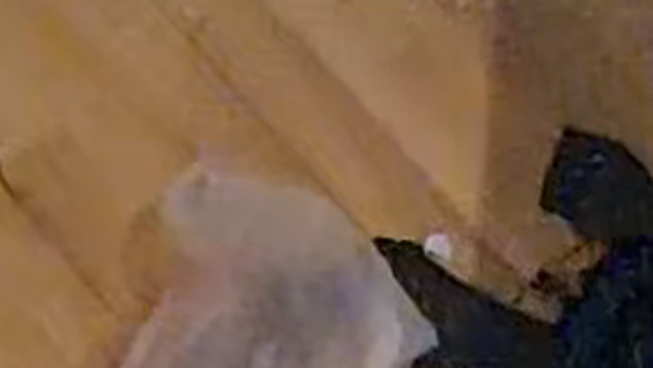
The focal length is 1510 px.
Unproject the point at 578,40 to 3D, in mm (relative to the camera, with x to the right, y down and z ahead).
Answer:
(228, -131, 1364)

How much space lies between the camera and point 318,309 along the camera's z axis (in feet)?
4.059

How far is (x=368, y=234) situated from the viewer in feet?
4.239

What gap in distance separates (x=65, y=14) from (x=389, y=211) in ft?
1.126

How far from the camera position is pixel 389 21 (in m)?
1.384

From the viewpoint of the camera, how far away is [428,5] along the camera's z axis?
138.7cm

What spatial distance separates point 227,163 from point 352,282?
0.169 m

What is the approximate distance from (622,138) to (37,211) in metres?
0.515

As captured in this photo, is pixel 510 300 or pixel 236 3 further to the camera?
pixel 236 3

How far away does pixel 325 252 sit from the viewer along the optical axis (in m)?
1.269

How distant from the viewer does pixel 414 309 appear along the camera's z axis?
1.260 metres

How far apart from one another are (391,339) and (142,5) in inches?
15.39

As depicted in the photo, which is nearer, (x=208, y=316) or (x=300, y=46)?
(x=208, y=316)

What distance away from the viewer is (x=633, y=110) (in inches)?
52.74

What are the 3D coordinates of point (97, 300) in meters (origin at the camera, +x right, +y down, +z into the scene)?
(-0.194, 0.100, 1.319)

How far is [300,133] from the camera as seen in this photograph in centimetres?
134.6

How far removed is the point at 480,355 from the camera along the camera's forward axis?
4.087 ft

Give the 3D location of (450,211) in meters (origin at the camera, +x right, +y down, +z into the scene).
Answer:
(0.107, 0.023, 1.307)

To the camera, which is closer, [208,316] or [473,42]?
[208,316]

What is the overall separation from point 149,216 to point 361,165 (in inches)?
7.41

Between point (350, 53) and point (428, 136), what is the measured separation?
105 millimetres
